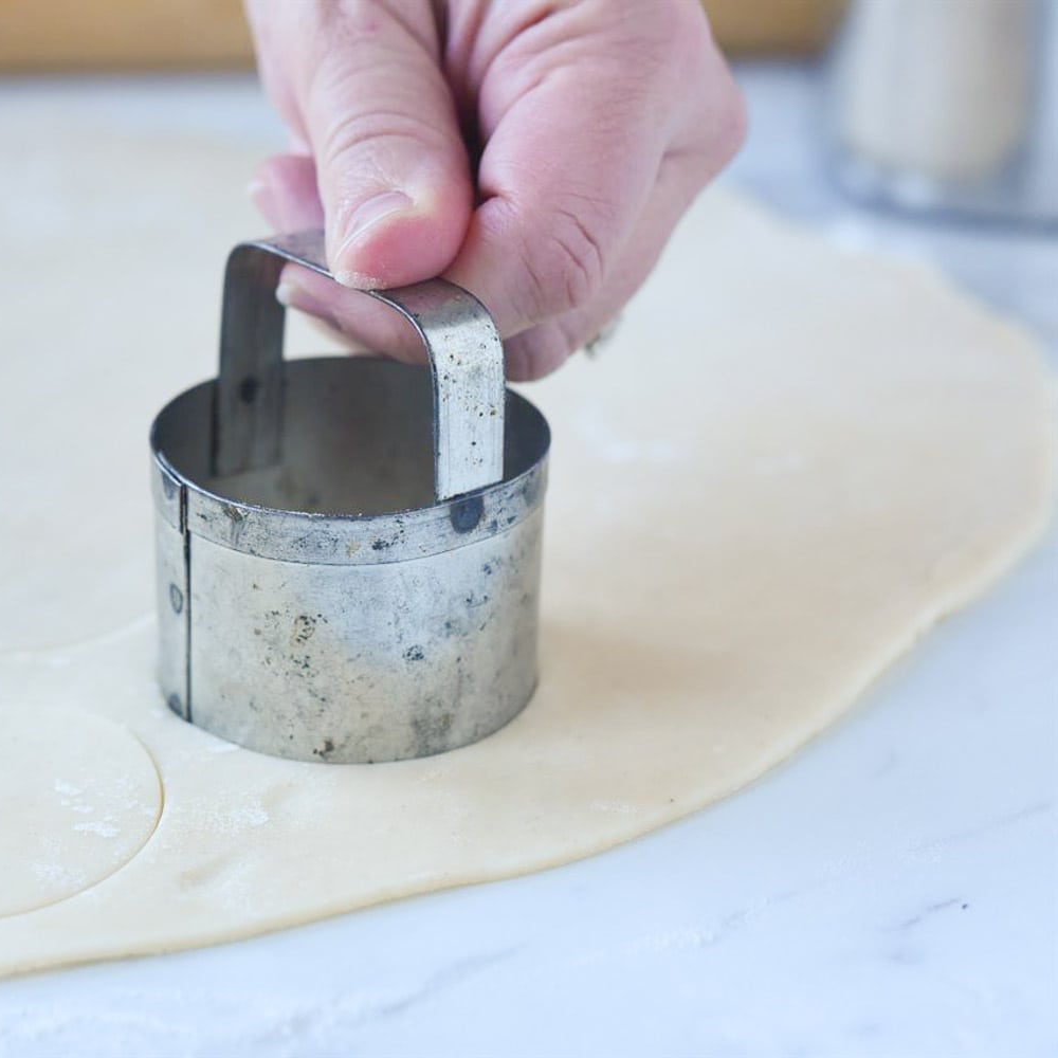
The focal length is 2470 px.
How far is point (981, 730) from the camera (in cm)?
42.4
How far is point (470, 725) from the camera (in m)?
0.413
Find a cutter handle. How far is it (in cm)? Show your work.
Position in the image: (427, 316)
Opposite edges: (221, 335), (504, 399)
Span in pixels = √((504 - 221)² + (399 - 335)²) = 290 px
True span ≈ 4.7 cm
Distance from the camera = focal length · true span / span in pixels = 2470 · 4.7 / 290 = 40.0 cm
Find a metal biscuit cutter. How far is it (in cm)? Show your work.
Position in the image: (348, 532)
Opposite edges: (320, 232), (358, 761)
Span in pixels = √((358 - 320)² + (761 - 232)²) = 530 px
True span ≈ 8.7 cm
Distance from the camera = focal length · true span / span in pixels = 2470 · 8.7 / 530 = 40.5 cm
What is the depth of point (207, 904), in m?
0.378
